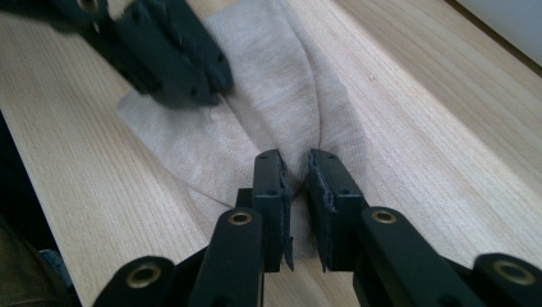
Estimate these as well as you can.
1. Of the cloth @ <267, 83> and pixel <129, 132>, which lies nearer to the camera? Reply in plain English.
It looks like the cloth @ <267, 83> is nearer.
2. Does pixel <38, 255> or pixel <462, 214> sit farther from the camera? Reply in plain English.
Pixel <38, 255>, I'd say.
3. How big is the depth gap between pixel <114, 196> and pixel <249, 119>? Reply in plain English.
2 cm, approximately.
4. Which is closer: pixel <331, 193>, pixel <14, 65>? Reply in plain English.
That would be pixel <331, 193>.
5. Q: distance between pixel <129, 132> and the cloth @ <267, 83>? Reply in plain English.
They're about 7 cm apart.
